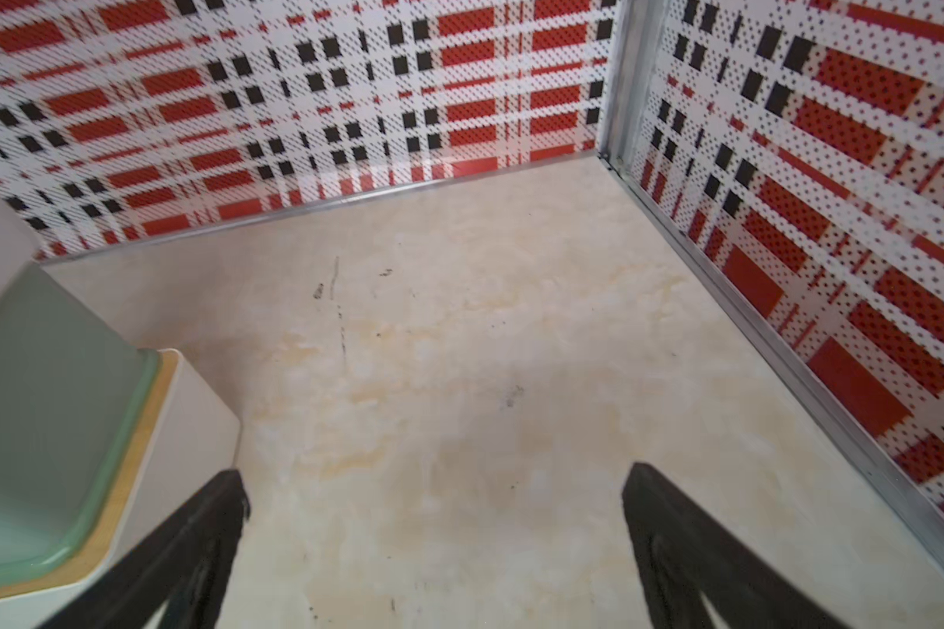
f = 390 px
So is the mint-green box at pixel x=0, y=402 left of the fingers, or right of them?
left
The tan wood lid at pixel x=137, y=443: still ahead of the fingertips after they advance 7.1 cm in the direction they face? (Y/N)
Y
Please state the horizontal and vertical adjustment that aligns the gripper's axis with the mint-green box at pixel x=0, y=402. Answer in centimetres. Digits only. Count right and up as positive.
-19.0, -3.8
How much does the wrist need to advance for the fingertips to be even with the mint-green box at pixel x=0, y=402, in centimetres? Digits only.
6.8
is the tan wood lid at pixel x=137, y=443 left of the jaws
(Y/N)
Y
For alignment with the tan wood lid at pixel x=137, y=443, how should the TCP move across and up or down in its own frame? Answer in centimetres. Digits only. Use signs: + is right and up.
-17.1, -9.9
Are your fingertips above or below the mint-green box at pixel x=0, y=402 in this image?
below
